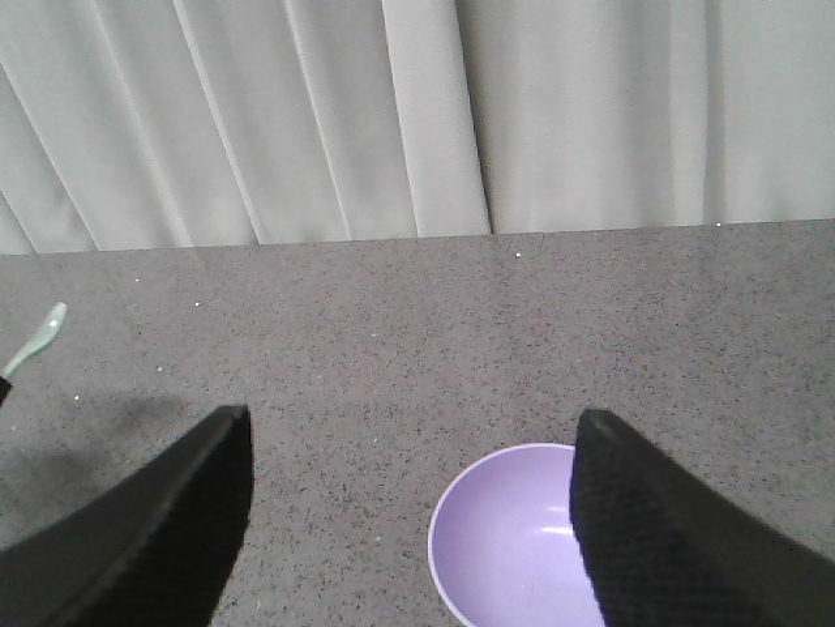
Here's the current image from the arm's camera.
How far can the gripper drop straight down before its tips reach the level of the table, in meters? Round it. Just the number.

0.29

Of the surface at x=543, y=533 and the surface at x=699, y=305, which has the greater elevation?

surface at x=543, y=533

